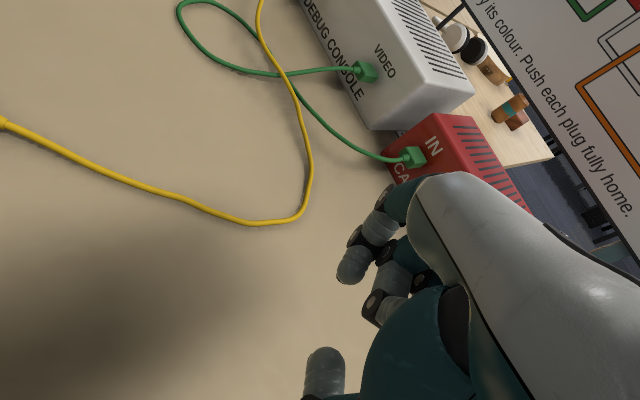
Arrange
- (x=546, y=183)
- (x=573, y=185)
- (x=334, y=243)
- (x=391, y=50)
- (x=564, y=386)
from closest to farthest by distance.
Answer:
1. (x=564, y=386)
2. (x=334, y=243)
3. (x=391, y=50)
4. (x=546, y=183)
5. (x=573, y=185)

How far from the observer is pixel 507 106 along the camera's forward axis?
1.082 m

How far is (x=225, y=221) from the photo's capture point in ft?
0.882

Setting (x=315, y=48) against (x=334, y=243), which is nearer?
(x=334, y=243)

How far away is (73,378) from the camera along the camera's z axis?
6.89 inches

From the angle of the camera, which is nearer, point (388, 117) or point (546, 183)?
point (388, 117)

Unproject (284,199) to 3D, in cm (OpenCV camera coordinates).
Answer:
(-2.9, 0.0, 31.6)

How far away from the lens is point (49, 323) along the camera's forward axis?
179 mm

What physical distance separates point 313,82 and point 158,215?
10.20 inches

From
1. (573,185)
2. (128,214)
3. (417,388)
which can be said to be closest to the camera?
(417,388)

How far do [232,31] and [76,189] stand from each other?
0.237 metres

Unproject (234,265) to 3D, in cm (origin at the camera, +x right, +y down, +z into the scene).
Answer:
(-5.7, 4.3, 25.7)

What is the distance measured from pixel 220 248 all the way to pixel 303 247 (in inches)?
2.82

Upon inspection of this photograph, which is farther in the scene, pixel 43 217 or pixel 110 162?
pixel 110 162

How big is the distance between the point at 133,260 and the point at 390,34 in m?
0.349

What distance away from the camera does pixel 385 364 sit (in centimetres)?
10.0

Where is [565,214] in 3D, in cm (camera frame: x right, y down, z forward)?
(259.4, 15.3, 408.7)

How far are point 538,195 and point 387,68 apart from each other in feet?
12.916

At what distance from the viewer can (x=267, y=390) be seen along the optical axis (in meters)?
0.230

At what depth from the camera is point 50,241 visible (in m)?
0.195

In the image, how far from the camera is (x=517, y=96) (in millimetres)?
1065

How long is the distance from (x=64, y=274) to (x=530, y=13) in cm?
54.7

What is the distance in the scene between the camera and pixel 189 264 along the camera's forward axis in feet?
0.777
